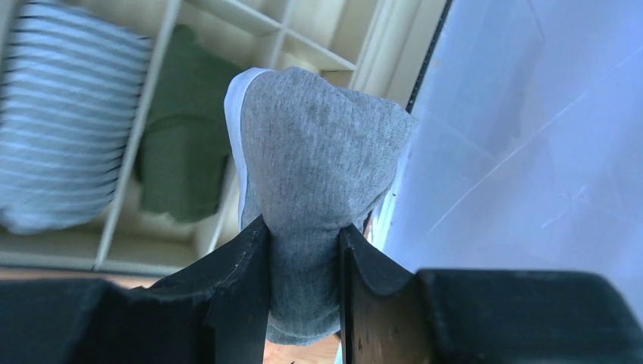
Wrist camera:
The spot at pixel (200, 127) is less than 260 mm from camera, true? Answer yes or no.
Yes

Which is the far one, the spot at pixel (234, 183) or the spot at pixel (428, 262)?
spot at pixel (428, 262)

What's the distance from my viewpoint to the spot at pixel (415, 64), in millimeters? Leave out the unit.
227

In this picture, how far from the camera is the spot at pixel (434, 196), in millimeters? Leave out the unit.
340

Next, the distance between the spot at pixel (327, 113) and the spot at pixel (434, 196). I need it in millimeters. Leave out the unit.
259

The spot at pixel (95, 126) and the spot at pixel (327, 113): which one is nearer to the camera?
spot at pixel (327, 113)

